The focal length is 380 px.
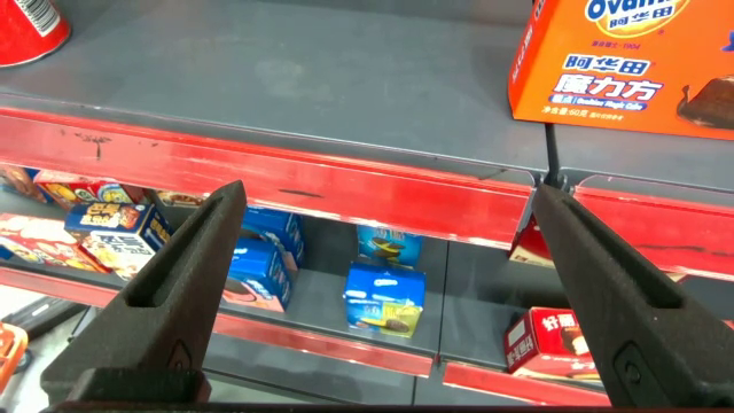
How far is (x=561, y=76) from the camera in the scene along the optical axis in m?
0.189

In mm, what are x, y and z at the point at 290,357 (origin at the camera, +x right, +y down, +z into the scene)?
(-159, 325, 801)

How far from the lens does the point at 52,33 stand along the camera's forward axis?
0.267 meters

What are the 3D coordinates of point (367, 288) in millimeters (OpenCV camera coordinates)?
(3, 104, 470)

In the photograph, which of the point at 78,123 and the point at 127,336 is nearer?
the point at 127,336

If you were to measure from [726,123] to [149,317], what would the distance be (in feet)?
0.880

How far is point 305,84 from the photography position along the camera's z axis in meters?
0.242

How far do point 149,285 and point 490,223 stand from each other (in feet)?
0.573

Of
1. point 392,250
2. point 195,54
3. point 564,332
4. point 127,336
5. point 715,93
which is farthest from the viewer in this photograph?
point 392,250

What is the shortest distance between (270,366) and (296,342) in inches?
10.31

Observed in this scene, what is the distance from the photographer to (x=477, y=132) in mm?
213

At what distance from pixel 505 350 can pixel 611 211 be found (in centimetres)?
41.1

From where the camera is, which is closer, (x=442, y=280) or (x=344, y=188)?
(x=344, y=188)

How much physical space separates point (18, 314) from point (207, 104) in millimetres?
1232

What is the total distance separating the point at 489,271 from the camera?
0.607m

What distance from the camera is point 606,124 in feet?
0.679

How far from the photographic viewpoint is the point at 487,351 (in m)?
0.543

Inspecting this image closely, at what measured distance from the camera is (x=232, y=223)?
0.112 meters

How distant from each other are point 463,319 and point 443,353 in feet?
0.201

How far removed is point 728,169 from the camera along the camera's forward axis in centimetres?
19.1

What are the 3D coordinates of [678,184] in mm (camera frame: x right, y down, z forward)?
(157, -11, 185)

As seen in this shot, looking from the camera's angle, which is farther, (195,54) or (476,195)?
(195,54)

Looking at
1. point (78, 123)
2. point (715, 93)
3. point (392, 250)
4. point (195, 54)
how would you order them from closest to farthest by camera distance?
point (715, 93)
point (78, 123)
point (195, 54)
point (392, 250)
